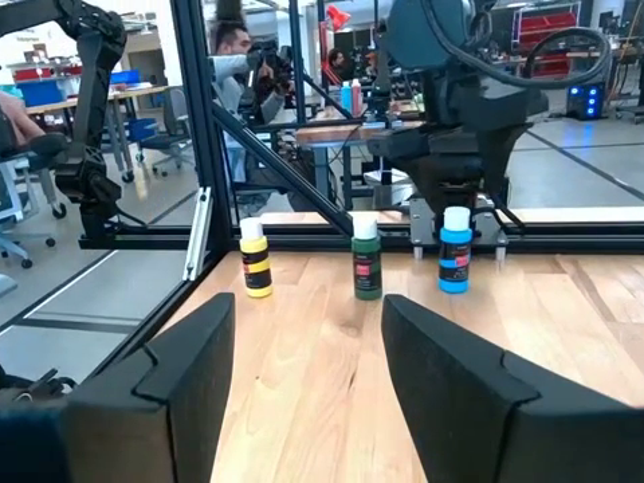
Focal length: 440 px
If I crop a thin strip at a time from the right side, which of the yellow bottle at (252,242) or the green bottle at (365,234) stays in the picture longer?
=> the yellow bottle
Were the green bottle at (365,234) dragged directly toward the gripper, would it drift right or left in this view?
=> left
